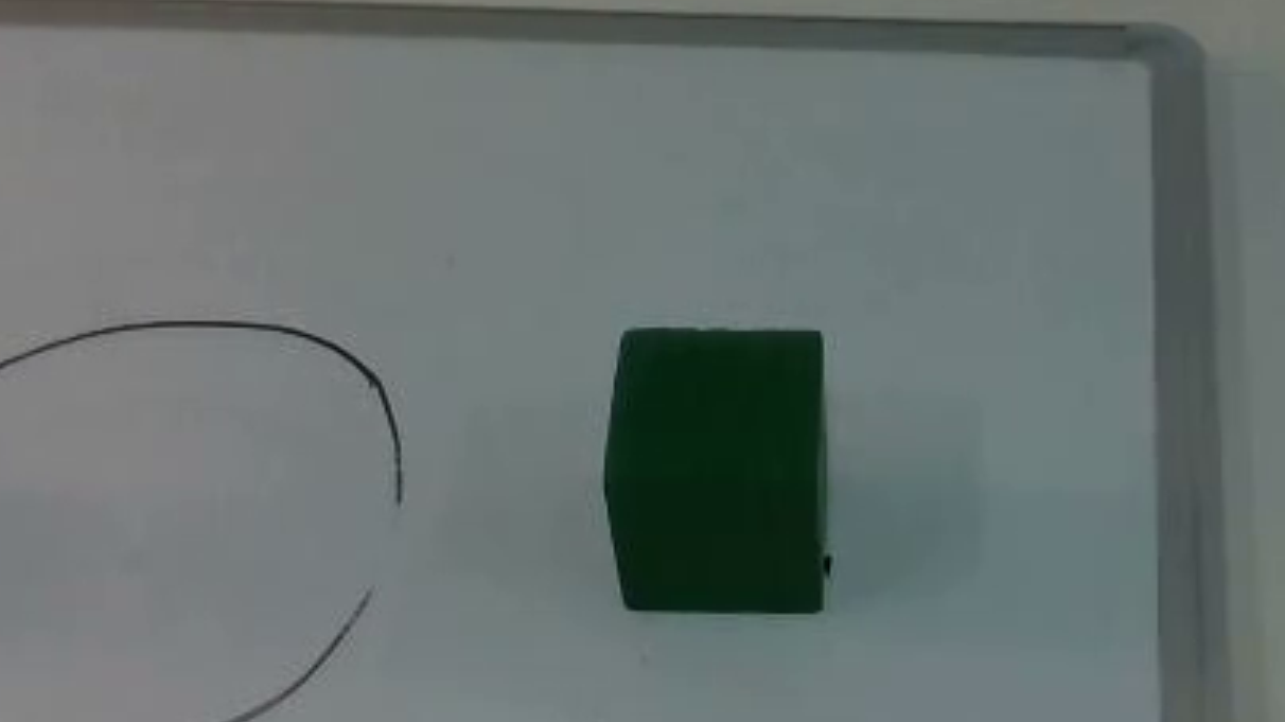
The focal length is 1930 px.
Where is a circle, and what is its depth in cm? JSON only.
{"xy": [138, 329], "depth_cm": 54.2}
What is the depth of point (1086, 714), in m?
0.451
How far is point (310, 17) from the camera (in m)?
0.632
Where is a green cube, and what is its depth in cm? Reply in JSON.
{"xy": [714, 475], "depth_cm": 43.4}
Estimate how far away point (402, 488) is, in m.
0.502
